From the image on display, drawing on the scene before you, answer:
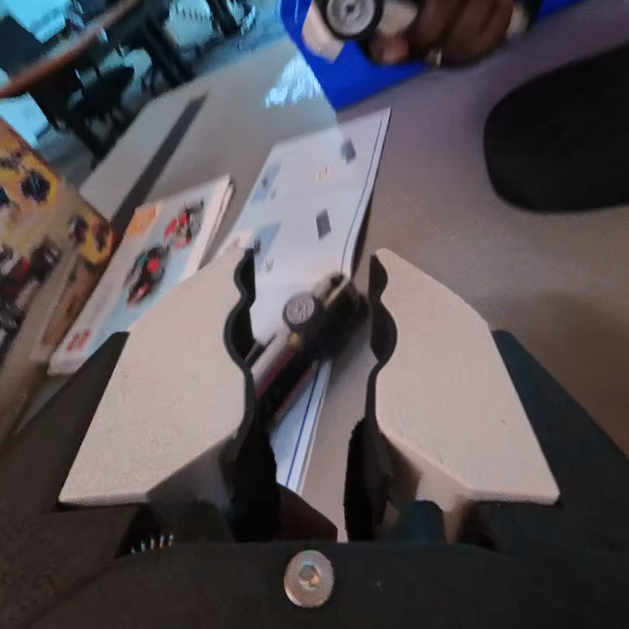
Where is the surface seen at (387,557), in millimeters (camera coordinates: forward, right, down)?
(53, 9, 29)

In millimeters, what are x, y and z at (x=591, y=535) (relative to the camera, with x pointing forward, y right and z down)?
(59, 37, 29)

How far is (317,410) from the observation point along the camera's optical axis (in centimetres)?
22.0

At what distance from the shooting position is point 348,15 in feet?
0.43

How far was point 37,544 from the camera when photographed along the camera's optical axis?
5.9 cm

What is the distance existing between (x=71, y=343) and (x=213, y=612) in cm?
36.6

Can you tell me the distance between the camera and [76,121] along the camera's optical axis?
7.381 feet

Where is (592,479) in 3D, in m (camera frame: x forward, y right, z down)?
(0.066, 0.041, 0.024)

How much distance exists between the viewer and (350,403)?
0.21 meters

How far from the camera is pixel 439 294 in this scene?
105mm

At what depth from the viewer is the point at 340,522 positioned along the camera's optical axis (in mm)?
184

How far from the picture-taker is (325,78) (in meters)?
0.38

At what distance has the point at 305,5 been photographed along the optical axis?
0.42 meters
